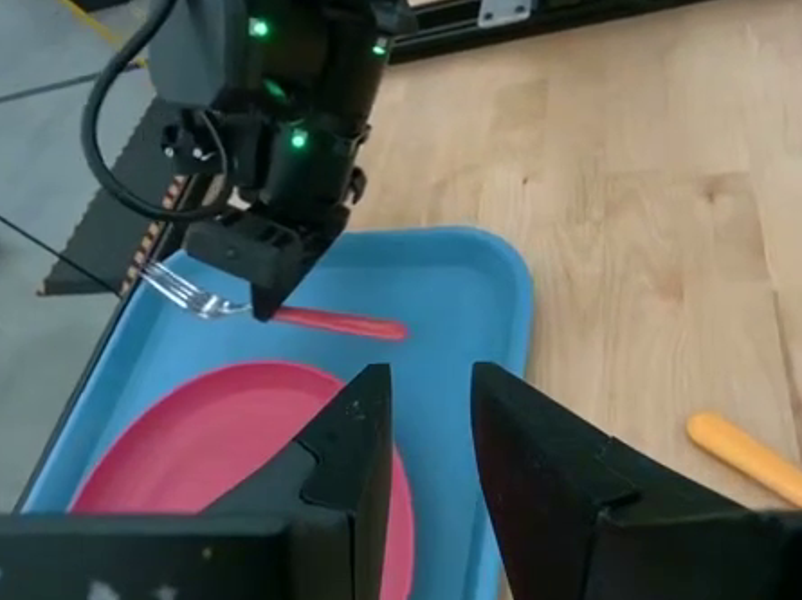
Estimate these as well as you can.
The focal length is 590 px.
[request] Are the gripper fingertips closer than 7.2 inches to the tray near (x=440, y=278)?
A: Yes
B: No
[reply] B
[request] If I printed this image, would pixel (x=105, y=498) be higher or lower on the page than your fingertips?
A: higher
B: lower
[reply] B
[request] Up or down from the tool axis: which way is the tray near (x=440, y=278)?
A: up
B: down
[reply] B
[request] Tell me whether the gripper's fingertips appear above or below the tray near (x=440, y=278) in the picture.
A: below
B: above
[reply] A
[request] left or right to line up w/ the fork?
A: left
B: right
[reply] A
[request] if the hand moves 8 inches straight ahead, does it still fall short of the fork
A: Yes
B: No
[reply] A
